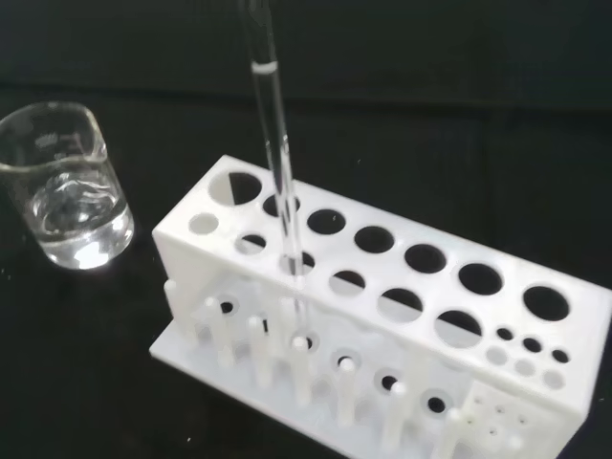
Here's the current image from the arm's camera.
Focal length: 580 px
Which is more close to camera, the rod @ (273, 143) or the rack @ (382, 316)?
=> The rod.
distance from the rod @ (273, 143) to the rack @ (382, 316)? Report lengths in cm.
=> 10.8 centimeters.
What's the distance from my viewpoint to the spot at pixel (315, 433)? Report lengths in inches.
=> 12.8 inches.
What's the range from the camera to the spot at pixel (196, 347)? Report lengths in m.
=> 0.361 meters.
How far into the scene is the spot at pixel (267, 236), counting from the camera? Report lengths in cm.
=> 31.2 centimeters.
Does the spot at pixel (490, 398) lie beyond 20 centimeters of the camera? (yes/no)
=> Yes.
